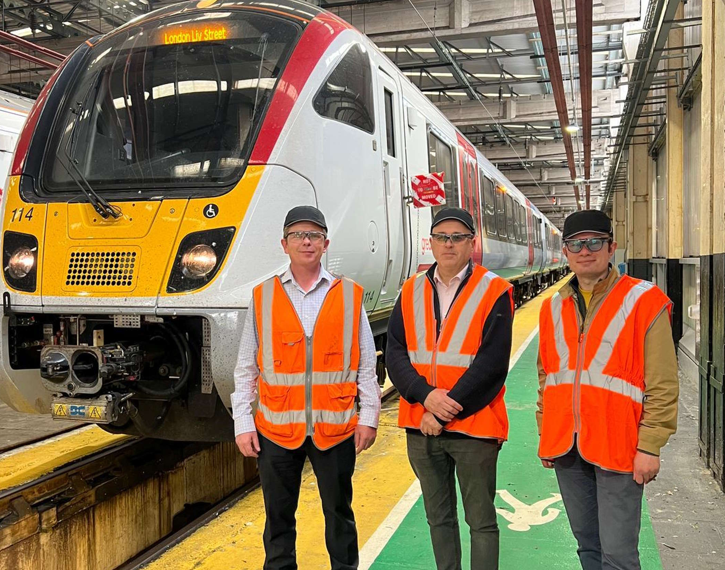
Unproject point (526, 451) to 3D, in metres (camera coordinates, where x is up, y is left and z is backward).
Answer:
(-1.31, -1.29, -5.45)

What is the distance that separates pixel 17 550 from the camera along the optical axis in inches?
166

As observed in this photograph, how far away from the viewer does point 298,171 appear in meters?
3.92

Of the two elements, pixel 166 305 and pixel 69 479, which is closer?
pixel 166 305

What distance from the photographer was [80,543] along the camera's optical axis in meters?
4.74

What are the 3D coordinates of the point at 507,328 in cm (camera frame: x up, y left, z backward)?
(-18, -59, -282)

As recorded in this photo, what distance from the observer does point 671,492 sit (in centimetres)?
461

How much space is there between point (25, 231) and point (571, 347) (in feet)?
10.3

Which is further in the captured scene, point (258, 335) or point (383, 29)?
point (383, 29)

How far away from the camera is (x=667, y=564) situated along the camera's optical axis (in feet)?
11.6

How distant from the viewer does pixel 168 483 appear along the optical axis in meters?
5.56

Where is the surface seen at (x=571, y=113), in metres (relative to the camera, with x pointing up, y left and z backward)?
(4.68, -5.71, -18.85)

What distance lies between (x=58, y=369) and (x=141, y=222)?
91 centimetres

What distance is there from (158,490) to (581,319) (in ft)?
13.0

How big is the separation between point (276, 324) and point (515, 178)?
30.8m

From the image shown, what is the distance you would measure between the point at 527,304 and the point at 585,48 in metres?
10.7

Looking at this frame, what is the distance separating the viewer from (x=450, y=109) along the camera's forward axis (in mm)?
19096

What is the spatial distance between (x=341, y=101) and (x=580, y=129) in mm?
19207

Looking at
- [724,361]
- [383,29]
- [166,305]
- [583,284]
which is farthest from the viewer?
[383,29]

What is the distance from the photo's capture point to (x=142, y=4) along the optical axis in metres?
12.3

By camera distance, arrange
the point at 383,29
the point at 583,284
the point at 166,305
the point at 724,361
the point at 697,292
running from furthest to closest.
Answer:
the point at 383,29 → the point at 697,292 → the point at 724,361 → the point at 166,305 → the point at 583,284

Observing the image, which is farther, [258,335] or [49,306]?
[49,306]

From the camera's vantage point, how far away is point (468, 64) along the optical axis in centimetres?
1622
